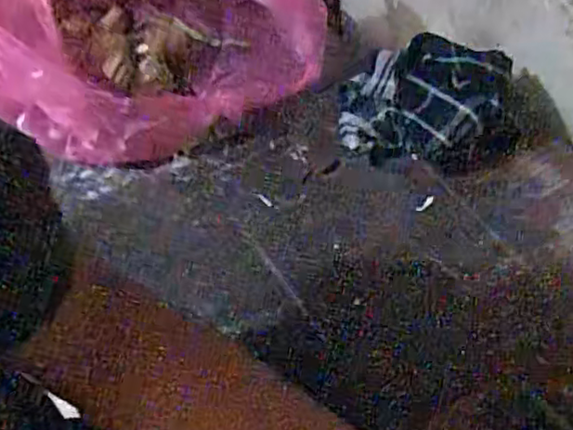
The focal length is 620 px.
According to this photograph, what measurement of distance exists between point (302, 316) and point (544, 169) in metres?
0.25

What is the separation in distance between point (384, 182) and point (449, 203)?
64mm

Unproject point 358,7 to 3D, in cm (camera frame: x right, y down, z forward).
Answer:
(10.1, -28.0, 86.3)

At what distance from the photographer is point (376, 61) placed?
0.60m

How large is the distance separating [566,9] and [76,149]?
447 millimetres

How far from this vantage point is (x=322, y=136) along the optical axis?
1.918ft

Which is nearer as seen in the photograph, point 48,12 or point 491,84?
point 491,84

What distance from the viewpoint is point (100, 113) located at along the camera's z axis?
1.903ft

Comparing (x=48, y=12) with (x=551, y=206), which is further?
(x=48, y=12)

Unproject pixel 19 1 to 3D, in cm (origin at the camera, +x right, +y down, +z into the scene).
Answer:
(-25.4, -20.6, 67.6)

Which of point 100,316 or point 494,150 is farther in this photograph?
point 494,150

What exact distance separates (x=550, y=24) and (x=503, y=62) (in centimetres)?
5.5

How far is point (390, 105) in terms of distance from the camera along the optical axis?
0.56m

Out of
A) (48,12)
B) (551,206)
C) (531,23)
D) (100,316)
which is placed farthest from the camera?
(48,12)

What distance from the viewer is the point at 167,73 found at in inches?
26.63

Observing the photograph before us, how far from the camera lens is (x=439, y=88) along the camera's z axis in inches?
21.24

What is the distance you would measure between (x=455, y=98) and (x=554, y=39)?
11.1 cm

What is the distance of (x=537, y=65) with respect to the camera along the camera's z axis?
572mm

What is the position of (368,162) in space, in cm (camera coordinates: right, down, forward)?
(7.5, -4.7, 56.0)

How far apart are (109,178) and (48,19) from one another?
0.19 metres

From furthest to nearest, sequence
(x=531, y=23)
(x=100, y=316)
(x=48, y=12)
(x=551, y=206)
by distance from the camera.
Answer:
(x=48, y=12) → (x=531, y=23) → (x=551, y=206) → (x=100, y=316)

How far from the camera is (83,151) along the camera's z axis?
60.0 cm

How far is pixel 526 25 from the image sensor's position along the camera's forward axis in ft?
1.86
